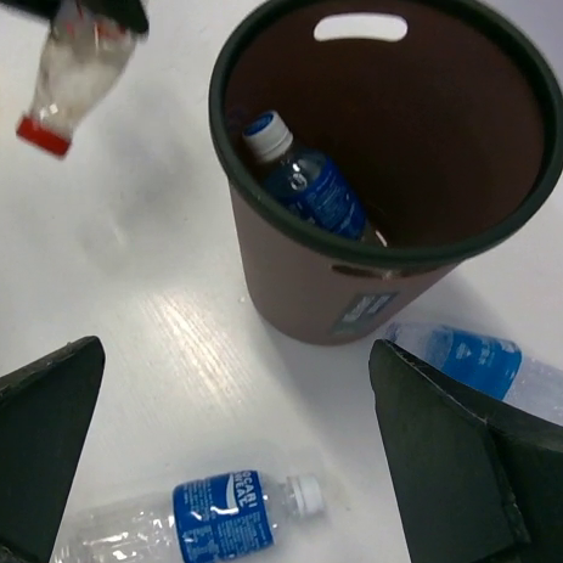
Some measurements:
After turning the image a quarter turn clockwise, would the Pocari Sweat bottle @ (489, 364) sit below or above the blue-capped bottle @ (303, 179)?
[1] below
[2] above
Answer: [1]
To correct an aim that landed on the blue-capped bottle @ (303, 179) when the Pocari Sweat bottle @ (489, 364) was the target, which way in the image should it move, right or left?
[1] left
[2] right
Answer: [2]
